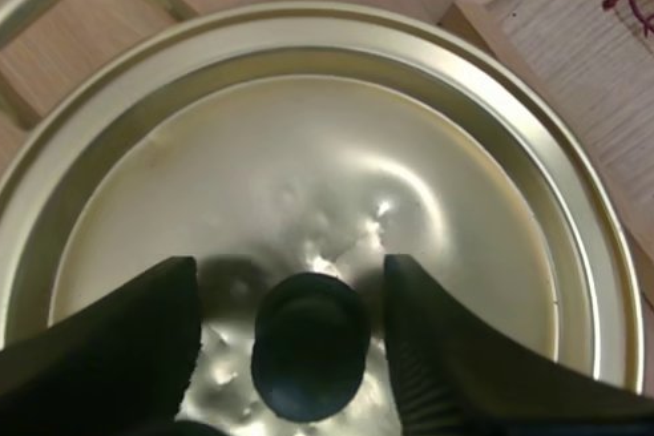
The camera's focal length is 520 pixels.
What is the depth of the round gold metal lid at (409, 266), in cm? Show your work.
True size: about 16.4 cm
Opposite edges: (30, 140), (641, 344)
Size in the image = sqrt((641 - 30)^2 + (344 - 140)^2) = 644 px
Distance from the camera = focal length * true size / size in the image = 520 * 16.4 / 644 = 13.2 cm
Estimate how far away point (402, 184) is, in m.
0.137
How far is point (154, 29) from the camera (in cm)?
21.1
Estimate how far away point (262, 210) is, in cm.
13.4
